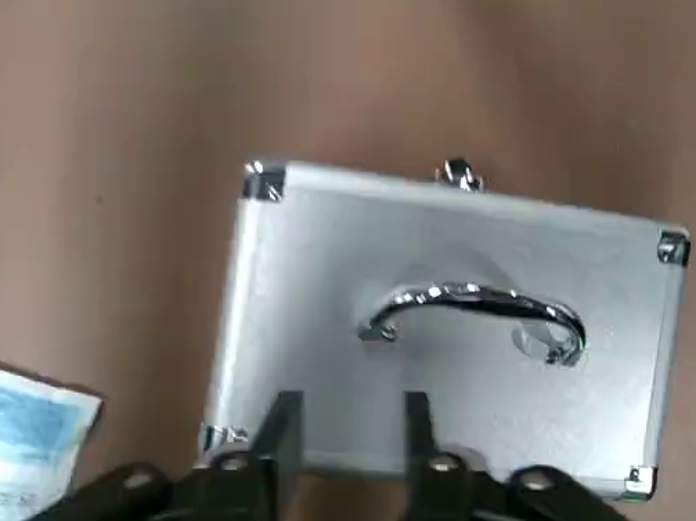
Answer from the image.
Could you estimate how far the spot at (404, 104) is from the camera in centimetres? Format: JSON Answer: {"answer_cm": 42.6}
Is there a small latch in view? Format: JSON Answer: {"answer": true}
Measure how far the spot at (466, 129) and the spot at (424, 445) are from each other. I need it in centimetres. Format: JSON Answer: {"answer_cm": 35.3}
